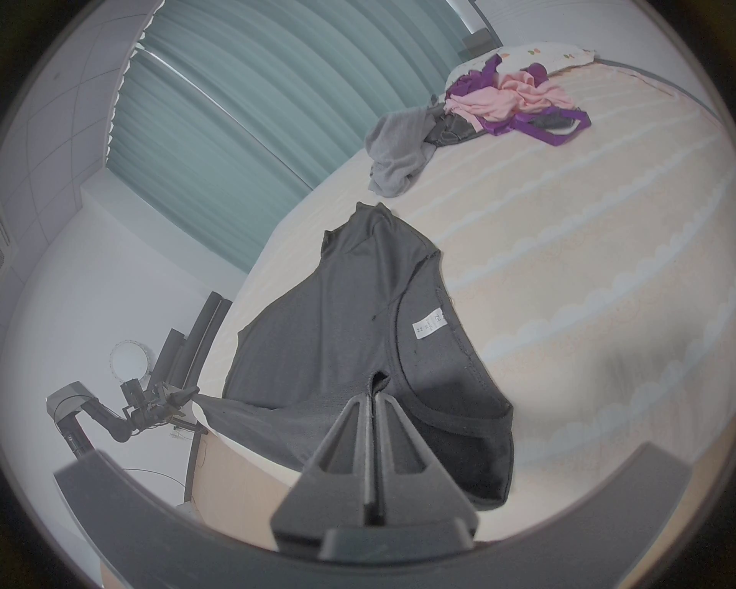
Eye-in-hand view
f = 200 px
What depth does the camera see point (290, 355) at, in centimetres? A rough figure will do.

Estimated at 30 centimetres.

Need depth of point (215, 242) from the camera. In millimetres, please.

I'd say 2150 millimetres.

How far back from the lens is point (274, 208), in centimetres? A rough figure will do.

The camera is 181 centimetres from point (274, 208).

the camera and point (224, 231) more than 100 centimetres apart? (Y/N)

Y

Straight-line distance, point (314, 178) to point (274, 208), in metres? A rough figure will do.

approx 0.56 metres

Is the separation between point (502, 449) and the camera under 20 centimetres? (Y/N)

Y

